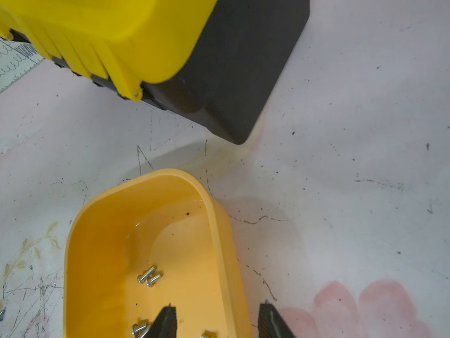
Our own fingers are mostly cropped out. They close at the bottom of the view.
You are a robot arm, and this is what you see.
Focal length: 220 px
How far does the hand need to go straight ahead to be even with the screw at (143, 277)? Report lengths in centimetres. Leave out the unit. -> 11.3
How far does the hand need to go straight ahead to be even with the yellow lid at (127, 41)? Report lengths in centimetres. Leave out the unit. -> 3.9
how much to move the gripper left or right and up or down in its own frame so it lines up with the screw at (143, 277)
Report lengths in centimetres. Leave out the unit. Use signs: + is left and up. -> (7.9, -9.6)
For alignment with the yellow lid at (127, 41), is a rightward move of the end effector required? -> No
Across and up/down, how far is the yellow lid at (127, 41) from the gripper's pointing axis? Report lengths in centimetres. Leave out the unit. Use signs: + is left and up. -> (3.5, 9.9)
